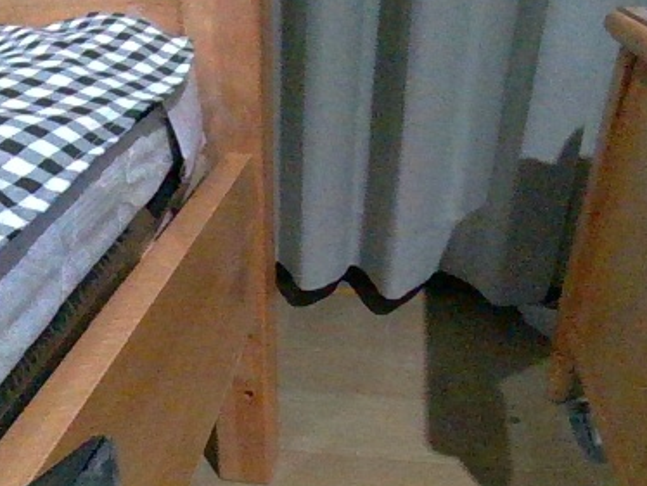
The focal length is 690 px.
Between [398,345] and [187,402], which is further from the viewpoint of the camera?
[398,345]

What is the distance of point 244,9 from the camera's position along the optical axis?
1.745 ft

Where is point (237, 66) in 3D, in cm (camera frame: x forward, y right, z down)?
(54.9, -6.6, -13.4)

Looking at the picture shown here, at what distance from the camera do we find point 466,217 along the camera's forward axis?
1056mm

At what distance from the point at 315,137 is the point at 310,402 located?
350 mm

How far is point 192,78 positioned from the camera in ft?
1.67

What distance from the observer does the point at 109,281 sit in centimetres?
36.8

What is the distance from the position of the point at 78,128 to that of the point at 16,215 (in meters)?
0.08

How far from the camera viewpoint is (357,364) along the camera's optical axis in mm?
967

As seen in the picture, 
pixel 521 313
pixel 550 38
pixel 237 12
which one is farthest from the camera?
pixel 521 313

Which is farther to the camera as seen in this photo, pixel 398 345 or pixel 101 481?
pixel 398 345

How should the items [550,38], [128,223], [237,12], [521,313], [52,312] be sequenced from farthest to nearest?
[521,313]
[550,38]
[237,12]
[128,223]
[52,312]

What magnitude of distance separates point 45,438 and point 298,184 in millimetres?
747

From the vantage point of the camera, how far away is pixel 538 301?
1037mm

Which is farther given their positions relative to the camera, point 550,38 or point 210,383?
point 550,38

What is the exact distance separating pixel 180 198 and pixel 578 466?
0.58 m

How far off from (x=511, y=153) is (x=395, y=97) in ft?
0.58

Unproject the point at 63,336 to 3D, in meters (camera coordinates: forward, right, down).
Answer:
(0.313, -0.119, 0.043)

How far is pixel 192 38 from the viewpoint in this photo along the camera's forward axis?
543mm

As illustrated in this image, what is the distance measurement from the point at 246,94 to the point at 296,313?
579mm

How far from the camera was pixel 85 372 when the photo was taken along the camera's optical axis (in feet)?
0.96

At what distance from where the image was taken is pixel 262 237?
1.984ft

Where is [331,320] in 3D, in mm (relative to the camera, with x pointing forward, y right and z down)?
(1074, 12, 123)
